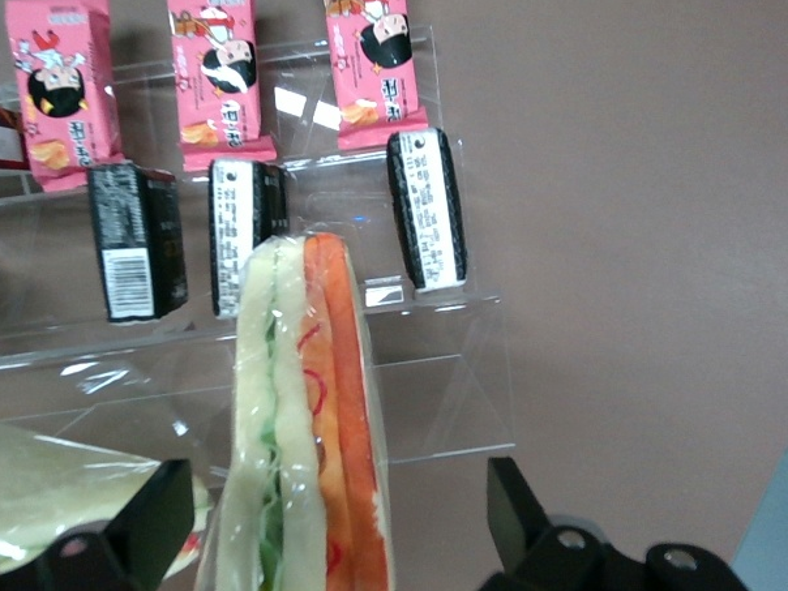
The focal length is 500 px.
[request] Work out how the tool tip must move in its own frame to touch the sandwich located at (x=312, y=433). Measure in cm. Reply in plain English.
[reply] 1.2 centimeters to the left, 0.3 centimeters up and 1.4 centimeters forward in the hand's frame.
